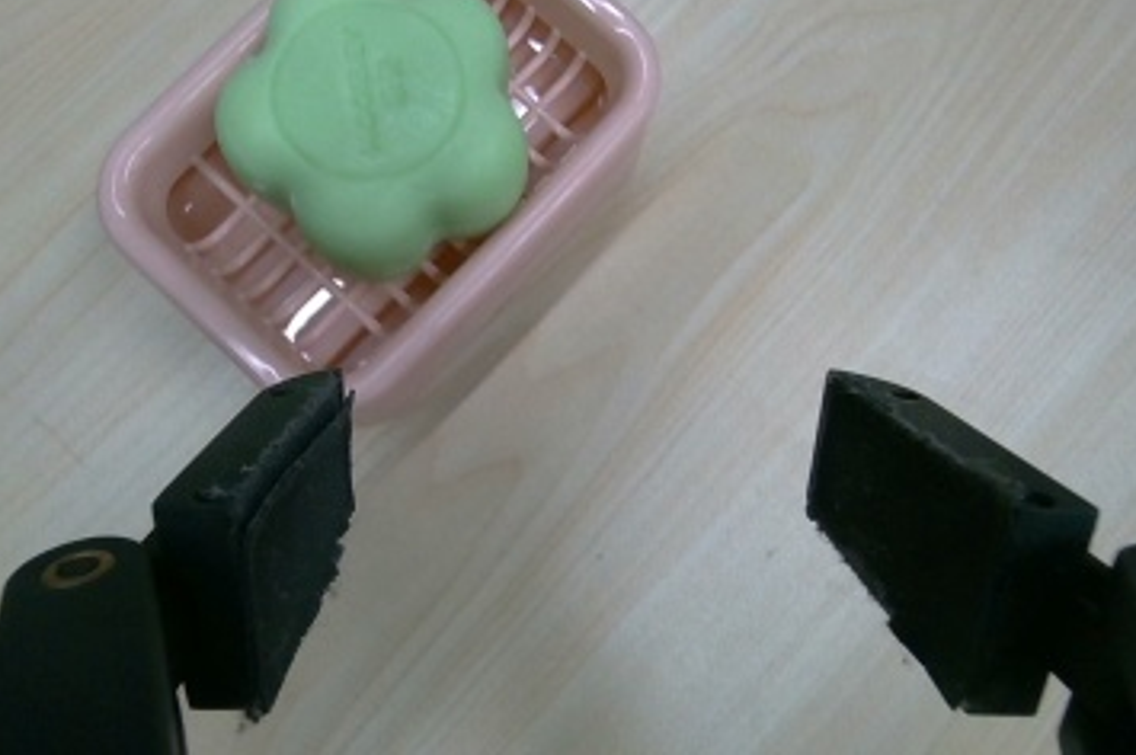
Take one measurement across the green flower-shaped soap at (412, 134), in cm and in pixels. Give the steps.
Actual size ≈ 6.2 cm
Edge pixels: (219, 134), (526, 134)
Apparent size = 526 − 219 = 307 px
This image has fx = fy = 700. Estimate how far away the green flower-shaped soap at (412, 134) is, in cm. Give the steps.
Depth = focal length × actual size / apparent size = 700 × 6.2 / 307 = 14.1 cm
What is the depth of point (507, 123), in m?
0.141
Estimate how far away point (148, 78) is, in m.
0.190
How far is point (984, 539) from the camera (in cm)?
6.9
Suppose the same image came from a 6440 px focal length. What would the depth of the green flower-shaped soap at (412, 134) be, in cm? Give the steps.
Depth = focal length × actual size / apparent size = 6440 × 6.2 / 307 = 130.1 cm
